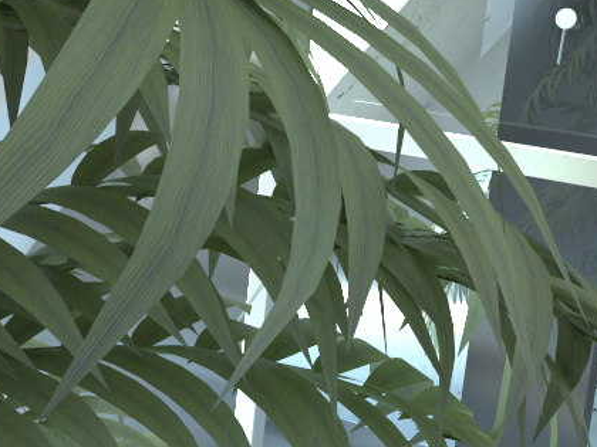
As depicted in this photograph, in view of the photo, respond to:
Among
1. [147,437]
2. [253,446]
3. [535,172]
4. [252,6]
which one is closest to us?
[252,6]

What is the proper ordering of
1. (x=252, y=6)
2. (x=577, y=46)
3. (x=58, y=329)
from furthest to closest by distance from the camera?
(x=577, y=46) > (x=58, y=329) > (x=252, y=6)

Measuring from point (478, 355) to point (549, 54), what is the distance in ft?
1.24

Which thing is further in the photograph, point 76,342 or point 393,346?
point 393,346

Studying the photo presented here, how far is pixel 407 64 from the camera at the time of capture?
21 cm

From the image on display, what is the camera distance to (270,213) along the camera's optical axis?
0.43m

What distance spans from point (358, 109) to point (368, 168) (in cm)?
123

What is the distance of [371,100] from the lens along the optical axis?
1609 mm

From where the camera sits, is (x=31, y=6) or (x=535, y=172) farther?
(x=535, y=172)

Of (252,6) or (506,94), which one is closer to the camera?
(252,6)

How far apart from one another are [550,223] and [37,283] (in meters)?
1.18

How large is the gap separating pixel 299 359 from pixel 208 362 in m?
1.26

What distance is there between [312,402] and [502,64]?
1.11 meters

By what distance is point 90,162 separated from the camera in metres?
0.46

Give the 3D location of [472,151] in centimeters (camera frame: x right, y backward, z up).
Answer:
(19, -141, 8)

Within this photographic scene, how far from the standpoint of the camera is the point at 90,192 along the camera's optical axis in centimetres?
42

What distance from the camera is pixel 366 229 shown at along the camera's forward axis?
0.38m

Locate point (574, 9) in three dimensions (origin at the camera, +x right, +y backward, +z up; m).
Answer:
(0.32, -1.47, 0.25)

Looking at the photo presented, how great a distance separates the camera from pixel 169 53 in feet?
1.33

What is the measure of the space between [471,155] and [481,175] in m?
0.14

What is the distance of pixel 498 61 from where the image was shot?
1.52 metres

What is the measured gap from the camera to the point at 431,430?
0.49 metres

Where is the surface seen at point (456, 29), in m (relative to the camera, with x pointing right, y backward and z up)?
(0.19, -1.54, 0.24)
